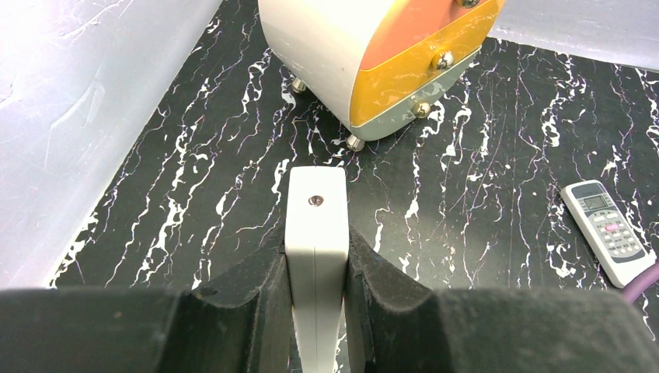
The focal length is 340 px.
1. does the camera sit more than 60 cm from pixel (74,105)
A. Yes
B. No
B. No
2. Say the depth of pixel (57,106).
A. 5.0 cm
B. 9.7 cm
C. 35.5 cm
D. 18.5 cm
C. 35.5 cm
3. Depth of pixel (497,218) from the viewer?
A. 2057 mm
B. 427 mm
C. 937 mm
B. 427 mm
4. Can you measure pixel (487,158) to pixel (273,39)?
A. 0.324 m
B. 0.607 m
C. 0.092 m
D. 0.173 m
A. 0.324 m
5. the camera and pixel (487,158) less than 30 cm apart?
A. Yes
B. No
B. No
